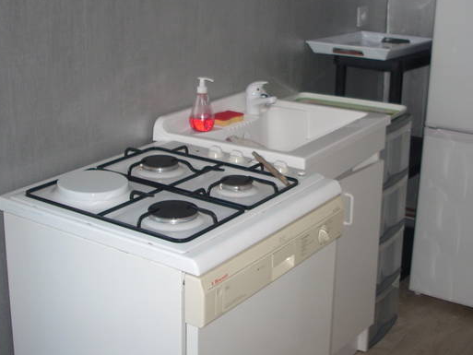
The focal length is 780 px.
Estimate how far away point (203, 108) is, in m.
2.353
